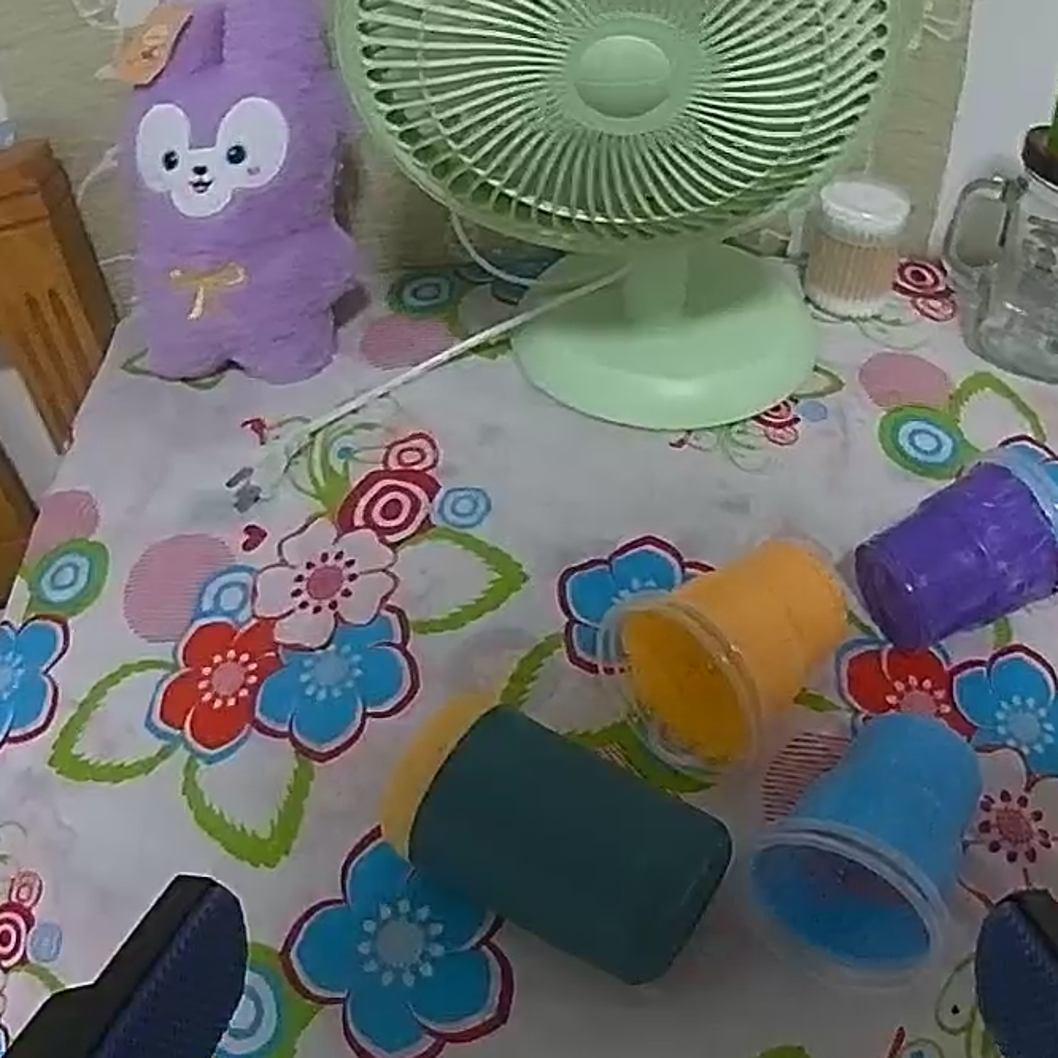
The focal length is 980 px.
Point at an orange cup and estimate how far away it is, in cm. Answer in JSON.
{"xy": [726, 642], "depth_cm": 33.9}
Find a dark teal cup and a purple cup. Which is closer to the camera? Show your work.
Dark teal cup: at (567, 844), depth ≈ 31.2 cm
Purple cup: at (971, 558), depth ≈ 38.5 cm
Compare the depths: 31.2 < 38.5
Answer: dark teal cup
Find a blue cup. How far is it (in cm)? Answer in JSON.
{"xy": [869, 839], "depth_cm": 28.8}
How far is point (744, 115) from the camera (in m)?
0.332
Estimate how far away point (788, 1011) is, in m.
0.326
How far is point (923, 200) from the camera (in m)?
0.598
